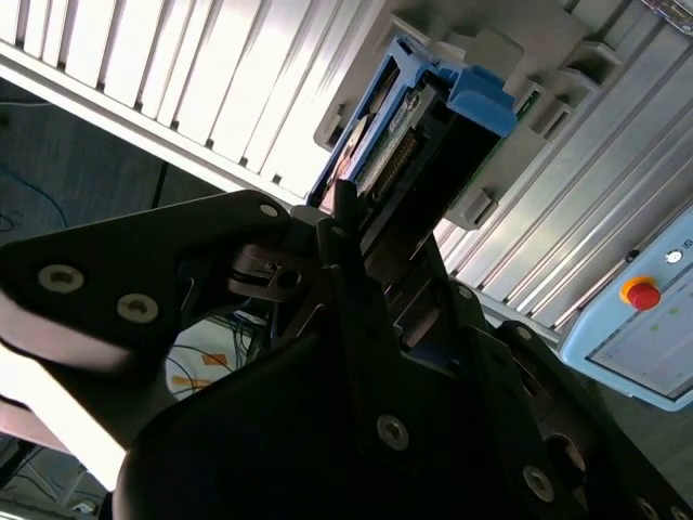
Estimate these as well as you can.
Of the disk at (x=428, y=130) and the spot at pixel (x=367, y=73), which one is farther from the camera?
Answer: the spot at pixel (x=367, y=73)
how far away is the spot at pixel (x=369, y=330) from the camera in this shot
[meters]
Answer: about 0.087 m
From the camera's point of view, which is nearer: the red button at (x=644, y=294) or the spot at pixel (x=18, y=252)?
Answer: the spot at pixel (x=18, y=252)
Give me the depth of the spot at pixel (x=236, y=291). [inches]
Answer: about 4.2 in
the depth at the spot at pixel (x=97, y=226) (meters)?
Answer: about 0.082 m
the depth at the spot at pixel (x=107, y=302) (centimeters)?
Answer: about 6.9 cm
